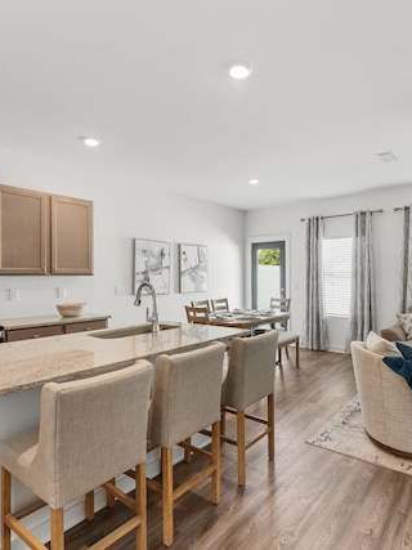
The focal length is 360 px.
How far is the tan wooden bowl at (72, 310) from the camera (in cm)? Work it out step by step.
Endpoints: (55, 306), (85, 305)
True span: about 33.2 cm
Apparent span = sqrt((85 - 55)^2 + (306 - 305)^2) = 30 px
Distance = focal length * true span / apparent span = 360 * 33.2 / 30 = 398.4 cm
